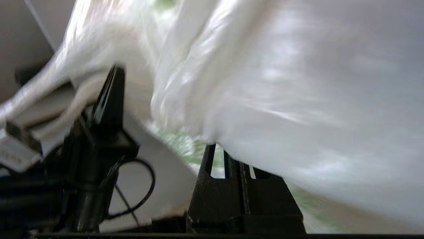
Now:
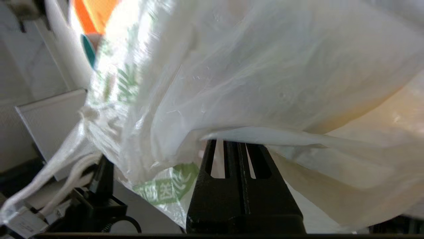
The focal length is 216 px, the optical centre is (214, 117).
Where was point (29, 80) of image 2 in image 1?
out of view
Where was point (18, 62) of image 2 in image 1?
out of view
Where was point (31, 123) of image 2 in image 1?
[40, 17]
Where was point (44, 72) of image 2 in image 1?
out of view
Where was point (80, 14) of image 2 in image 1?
out of view
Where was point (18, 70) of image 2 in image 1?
out of view
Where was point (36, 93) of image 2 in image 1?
out of view
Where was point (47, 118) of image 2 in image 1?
[58, 13]
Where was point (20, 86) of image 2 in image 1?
out of view
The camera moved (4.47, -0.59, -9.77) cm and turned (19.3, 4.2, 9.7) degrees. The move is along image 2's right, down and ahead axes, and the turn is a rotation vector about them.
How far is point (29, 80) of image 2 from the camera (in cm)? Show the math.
Same point in image 1: out of view, so can't triangulate
Estimated depth ≈ 109.0 cm
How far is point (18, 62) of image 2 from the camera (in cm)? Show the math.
Same point in image 1: out of view, so can't triangulate
Estimated depth ≈ 106.0 cm
